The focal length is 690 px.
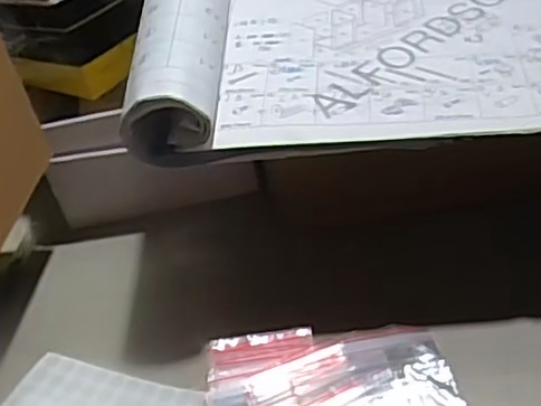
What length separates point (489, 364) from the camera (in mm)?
397

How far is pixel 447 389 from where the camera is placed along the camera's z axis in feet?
1.28

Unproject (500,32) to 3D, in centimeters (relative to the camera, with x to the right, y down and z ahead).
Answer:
(15.3, -11.3, 45.2)

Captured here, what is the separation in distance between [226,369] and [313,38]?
22.5 centimetres

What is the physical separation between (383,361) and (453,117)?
0.488 feet

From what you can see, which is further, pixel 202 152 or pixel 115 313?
pixel 115 313

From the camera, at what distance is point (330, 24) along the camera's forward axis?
480mm

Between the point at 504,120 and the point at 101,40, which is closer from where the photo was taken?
the point at 504,120

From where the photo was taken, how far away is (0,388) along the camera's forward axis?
446mm

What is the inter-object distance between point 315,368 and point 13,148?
23.5cm

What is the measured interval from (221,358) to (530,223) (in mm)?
223

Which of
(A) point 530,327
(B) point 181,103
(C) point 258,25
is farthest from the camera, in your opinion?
(C) point 258,25

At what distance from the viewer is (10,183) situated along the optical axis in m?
0.45

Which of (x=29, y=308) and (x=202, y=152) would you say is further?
(x=29, y=308)

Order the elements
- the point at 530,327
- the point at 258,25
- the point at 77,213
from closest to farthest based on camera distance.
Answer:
the point at 530,327
the point at 258,25
the point at 77,213

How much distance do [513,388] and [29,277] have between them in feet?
1.16

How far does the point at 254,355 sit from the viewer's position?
0.41m

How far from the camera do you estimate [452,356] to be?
1.328 ft

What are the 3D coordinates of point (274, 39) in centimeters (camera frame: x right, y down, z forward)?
(0.3, -11.0, 46.9)

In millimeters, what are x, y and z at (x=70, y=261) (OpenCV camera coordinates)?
(-150, 44, 531)

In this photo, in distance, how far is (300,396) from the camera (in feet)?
1.29

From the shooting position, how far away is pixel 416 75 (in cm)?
42.5

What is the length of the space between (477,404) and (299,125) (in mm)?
188
